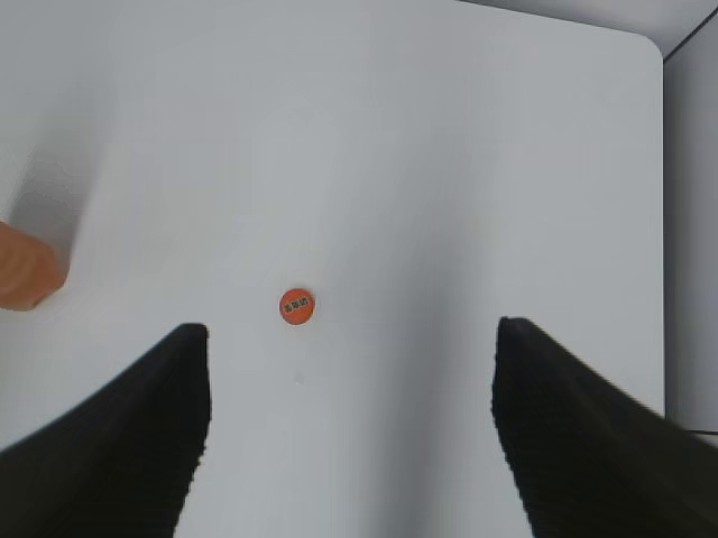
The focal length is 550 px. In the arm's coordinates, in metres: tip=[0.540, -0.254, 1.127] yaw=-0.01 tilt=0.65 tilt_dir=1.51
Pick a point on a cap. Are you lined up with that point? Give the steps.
Cap: pixel (296, 305)
Going straight down, the gripper lands at: (332, 370)
Gap right in the picture ≈ -0.031 m
Gap up in the picture ≈ 0.054 m
Picture right, in the arm's axes = (cos(yaw), sin(yaw)) = (cos(-0.01), sin(-0.01)) = (1.000, -0.010)
Picture up, in the arm's axes = (-sin(yaw), cos(yaw)) = (0.010, 1.000)
Move = gap right * picture right + gap up * picture up = -0.031 * (1.000, -0.010) + 0.054 * (0.010, 1.000) = (-0.030, 0.054) m
Target = tip + move = (0.540, -0.254) + (-0.030, 0.054) = (0.510, -0.200) m
Length of the move = sqrt((-0.030)^2 + 0.054^2) = 0.062 m
Lined up (within 0.02 m)? 0.062 >= 0.02, so no
